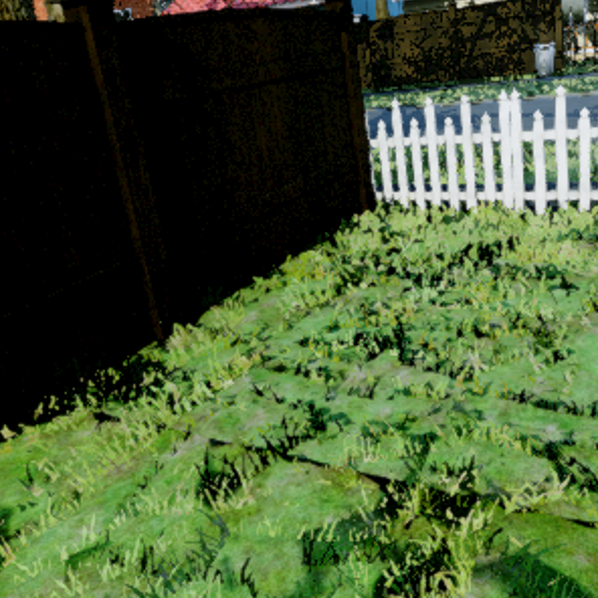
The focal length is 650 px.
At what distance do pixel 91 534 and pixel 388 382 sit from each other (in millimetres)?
1566

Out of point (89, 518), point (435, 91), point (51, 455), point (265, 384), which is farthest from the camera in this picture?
point (435, 91)

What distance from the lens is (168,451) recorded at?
318 cm

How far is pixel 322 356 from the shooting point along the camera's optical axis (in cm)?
385

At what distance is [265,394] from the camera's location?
3521 millimetres

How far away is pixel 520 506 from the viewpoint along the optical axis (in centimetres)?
243

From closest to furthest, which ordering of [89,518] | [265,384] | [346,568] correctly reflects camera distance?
[346,568], [89,518], [265,384]

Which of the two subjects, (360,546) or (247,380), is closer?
(360,546)

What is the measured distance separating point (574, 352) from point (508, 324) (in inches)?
20.2

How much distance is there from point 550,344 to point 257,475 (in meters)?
1.77

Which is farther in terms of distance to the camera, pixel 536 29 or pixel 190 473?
pixel 536 29

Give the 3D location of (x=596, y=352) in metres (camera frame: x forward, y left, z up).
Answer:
(3.39, -1.61, -0.28)

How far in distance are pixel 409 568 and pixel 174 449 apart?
1311 millimetres

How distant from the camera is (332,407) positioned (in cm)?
330

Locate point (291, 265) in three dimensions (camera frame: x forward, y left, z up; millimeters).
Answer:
(5573, 41, 300)

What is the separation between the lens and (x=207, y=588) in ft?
7.70

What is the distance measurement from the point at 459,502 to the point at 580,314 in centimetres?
168

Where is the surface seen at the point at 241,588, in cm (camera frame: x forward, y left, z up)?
(232, 19, -99)

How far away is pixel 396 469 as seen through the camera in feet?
9.02

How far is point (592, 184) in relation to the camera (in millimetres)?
6914

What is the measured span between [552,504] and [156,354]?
2525 mm

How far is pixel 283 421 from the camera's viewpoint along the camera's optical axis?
3.21 metres

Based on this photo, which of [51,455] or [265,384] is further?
[265,384]
